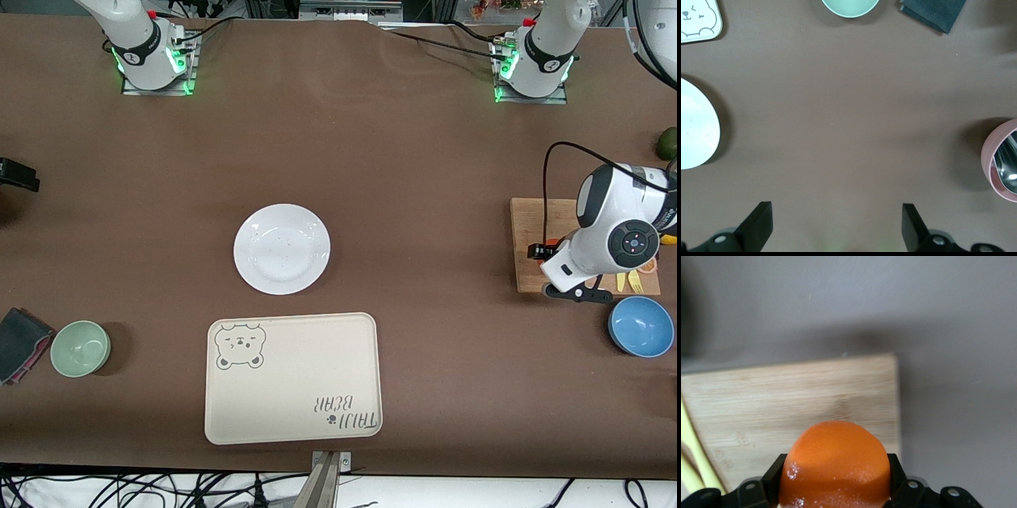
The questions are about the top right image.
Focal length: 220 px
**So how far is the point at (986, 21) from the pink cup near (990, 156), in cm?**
Approximately 28.1 centimetres.

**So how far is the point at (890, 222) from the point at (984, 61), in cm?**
Approximately 46.6 centimetres.

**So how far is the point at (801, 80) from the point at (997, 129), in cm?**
Approximately 45.0 centimetres.

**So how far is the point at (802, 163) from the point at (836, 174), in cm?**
Approximately 8.9 centimetres.

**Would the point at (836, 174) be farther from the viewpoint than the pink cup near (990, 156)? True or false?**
true

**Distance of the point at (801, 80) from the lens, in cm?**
That's 49.1 centimetres.

